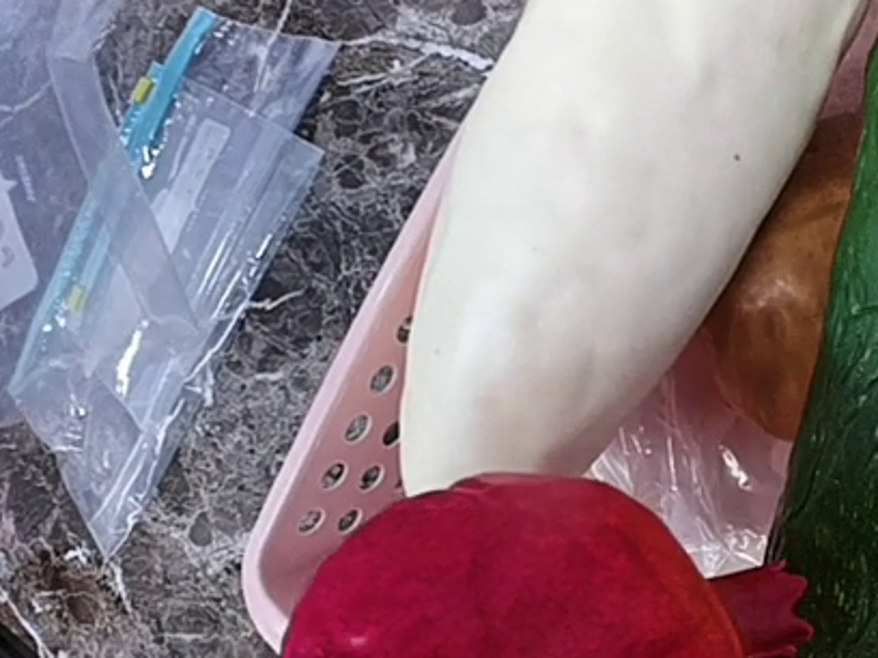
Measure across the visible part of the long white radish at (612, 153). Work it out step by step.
True span ≈ 6.1 cm
Edges: (484, 85), (756, 229)
Span in the image = √((756 − 484)² + (229 − 85)²) = 308 px
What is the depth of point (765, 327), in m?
0.159
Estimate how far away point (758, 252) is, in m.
0.156
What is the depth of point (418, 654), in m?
0.080
